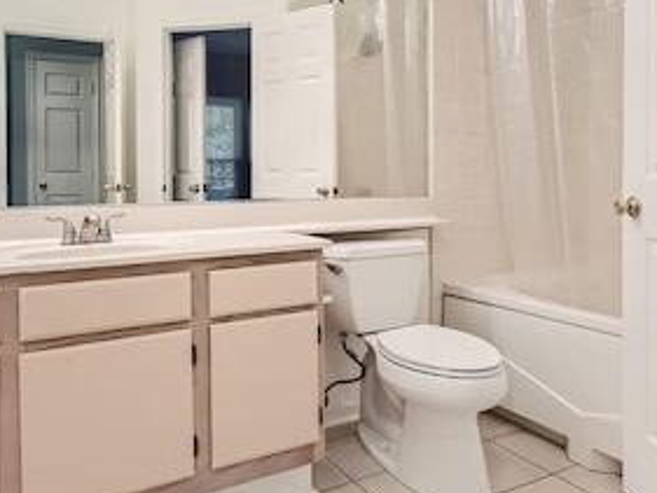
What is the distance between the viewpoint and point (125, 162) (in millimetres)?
2039

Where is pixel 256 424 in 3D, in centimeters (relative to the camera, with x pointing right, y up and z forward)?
(-21, -51, 185)

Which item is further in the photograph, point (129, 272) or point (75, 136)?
point (75, 136)

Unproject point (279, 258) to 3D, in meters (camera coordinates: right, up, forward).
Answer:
(-0.15, -0.02, 1.85)

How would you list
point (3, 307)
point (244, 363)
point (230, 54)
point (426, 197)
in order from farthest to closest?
point (426, 197) > point (230, 54) > point (244, 363) > point (3, 307)

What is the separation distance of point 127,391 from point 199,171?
85 cm

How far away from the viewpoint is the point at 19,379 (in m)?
1.52

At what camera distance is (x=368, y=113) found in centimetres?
252

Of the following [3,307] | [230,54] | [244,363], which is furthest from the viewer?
[230,54]

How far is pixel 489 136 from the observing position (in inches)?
107

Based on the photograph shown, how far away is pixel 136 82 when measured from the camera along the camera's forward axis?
202 cm

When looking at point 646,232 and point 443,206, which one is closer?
point 646,232

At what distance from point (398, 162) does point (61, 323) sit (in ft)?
5.18

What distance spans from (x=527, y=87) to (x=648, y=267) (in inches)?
39.6

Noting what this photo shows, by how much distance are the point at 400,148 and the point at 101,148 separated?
4.20 ft

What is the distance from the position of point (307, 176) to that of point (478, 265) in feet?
3.08

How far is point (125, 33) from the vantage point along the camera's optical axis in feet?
6.47

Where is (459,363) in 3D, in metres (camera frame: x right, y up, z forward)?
(0.41, -0.34, 1.87)

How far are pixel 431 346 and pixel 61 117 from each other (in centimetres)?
144

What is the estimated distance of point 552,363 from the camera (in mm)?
2229

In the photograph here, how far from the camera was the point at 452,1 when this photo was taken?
2.55 m

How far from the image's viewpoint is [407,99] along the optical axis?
2611 mm
